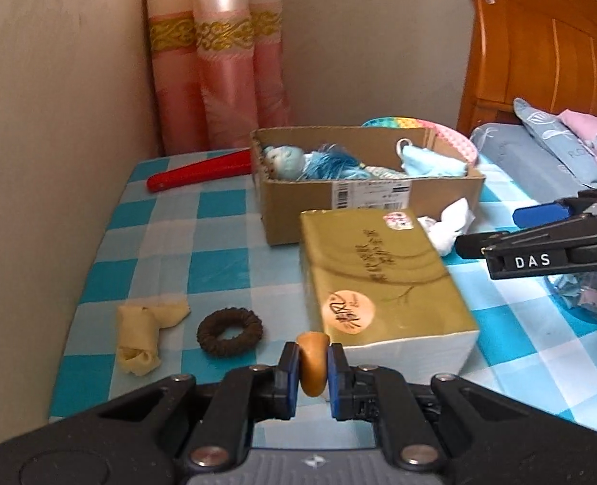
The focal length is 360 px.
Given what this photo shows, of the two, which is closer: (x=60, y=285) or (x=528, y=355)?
(x=528, y=355)

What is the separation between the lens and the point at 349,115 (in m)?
1.192

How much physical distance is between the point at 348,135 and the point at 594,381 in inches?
14.55

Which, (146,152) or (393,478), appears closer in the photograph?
(393,478)

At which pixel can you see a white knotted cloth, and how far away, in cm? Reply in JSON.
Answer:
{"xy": [448, 228], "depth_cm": 31.6}

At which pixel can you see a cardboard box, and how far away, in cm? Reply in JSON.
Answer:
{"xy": [366, 198], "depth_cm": 31.6}

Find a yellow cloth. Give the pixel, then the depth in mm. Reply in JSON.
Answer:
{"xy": [143, 335], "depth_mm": 224}

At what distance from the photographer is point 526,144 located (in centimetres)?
91.1

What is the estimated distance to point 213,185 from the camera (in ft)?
1.431

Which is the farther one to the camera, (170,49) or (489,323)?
(170,49)

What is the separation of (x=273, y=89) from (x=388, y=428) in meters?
0.665

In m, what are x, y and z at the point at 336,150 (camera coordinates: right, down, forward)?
(0.040, -0.100, 0.379)

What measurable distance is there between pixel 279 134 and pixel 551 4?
130.7cm

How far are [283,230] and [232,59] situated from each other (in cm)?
32.8

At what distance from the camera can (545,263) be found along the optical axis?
0.154m

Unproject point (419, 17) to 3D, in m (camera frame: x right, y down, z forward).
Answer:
(0.396, -0.768, 0.983)

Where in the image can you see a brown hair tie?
(230,332)

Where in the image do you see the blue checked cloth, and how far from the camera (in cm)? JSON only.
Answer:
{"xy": [185, 231], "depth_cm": 36.0}

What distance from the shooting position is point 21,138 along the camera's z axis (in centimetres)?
19.8

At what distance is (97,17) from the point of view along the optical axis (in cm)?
30.9

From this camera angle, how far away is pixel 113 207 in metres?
0.398

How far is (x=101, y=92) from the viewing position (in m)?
0.353

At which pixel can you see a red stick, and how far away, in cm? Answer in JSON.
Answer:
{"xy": [199, 172], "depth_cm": 43.9}
